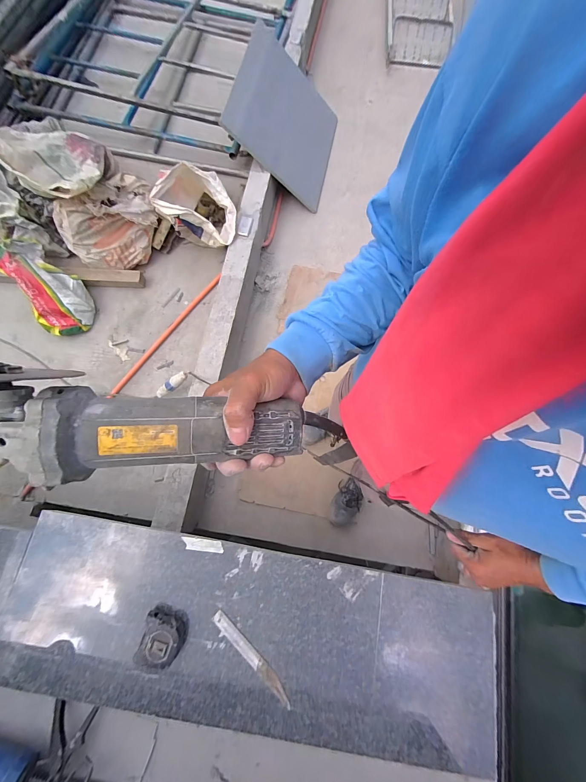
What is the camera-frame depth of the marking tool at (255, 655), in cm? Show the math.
Edge pixels: (214, 615), (290, 702)
Actual span parallel to the image plane ≈ 24.0 cm
Span in the image = sqrt((290 - 214)^2 + (702 - 615)^2) = 116 px
Focal length ≈ 300 px
Distance from the camera = focal length * actual span / span in the image = 300 * 24.0 / 116 = 62.1 cm
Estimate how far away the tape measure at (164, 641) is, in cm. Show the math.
Edge pixels: (171, 605), (150, 670)
Actual span parallel to the image plane ≈ 13.7 cm
Span in the image = sqrt((171 - 150)^2 + (670 - 605)^2) = 68 px
Distance from the camera = focal length * actual span / span in the image = 300 * 13.7 / 68 = 60.4 cm
